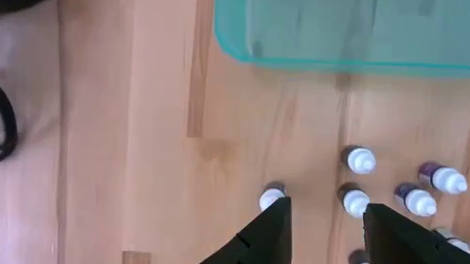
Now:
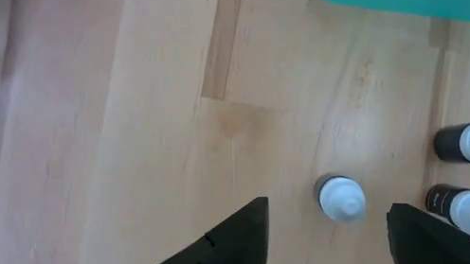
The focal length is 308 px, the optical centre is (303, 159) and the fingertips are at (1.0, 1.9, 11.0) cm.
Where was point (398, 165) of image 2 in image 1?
[318, 172]
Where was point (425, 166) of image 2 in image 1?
[337, 172]
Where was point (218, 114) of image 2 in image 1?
[199, 147]
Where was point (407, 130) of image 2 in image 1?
[324, 148]
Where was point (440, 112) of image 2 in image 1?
[345, 134]
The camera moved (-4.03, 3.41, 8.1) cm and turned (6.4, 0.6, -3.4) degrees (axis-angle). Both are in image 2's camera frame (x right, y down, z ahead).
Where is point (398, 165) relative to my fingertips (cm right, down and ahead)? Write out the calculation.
Same point in image 1: (318, 172)
Lens distortion: small
Without the rotation = (318, 172) rotated by (-6.4, -0.6, 3.4) degrees = (313, 208)
Disparity in x = 313 - 398 = -85 px
Pixels from centre = 313 - 303 = 10 px
Depth = (focal length · move right - pixels from centre · move ahead) / disparity = (308 · (-4.03) - 10 · 8.1) / (-85) = (-1241.24 - 81) / (-85) = -1322.24 / (-85) = 15.6 cm
Right of the camera = (x - centre x) · depth / focal length = (398 - 303) · 15.6 / 308 = 4.8 cm
Down from the camera = (y - centre y) · depth / focal length = (165 - 159) · 15.6 / 308 = 0.3 cm
From the fingertips = (right, down, depth) - fingertips = (4.8, 0.3, 15.6) - (1.0, 1.9, 11.0) = (3.8, -1.6, 4.6) cm
If I closed now, would that point be between the fingertips? no
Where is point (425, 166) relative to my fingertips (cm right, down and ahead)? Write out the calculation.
Same point in image 1: (337, 172)
Lens distortion: small
Without the rotation = (337, 172) rotated by (-6.4, -0.6, 3.4) degrees = (332, 209)
Disparity in x = 332 - 425 = -93 px
Pixels from centre = 332 - 303 = 29 px
Depth = (focal length · move right - pixels from centre · move ahead) / disparity = (308 · (-4.03) - 29 · 8.1) / (-93) = (-1241.24 - 234.9) / (-93) = -1476.14 / (-93) = 15.9 cm
Right of the camera = (x - centre x) · depth / focal length = (425 - 303) · 15.9 / 308 = 6.3 cm
Down from the camera = (y - centre y) · depth / focal length = (166 - 159) · 15.9 / 308 = 0.4 cm
From the fingertips = (right, down, depth) - fingertips = (6.3, 0.4, 15.9) - (1.0, 1.9, 11.0) = (5.3, -1.5, 4.9) cm
If I closed now, would that point be between the fingertips? no
